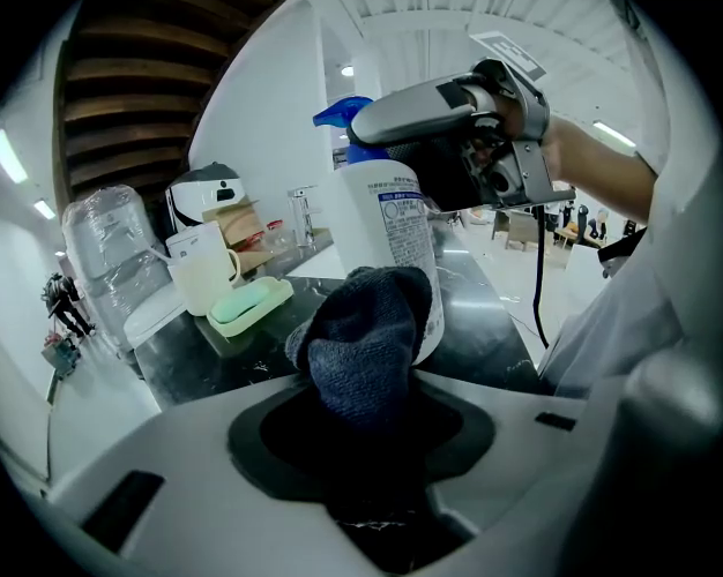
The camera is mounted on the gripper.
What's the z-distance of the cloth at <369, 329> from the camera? 8.4 cm
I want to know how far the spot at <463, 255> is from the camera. 35.9 cm
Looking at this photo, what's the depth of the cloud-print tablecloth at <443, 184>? Cloud-print tablecloth not found
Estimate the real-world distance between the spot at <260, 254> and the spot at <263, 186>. 74.5 cm
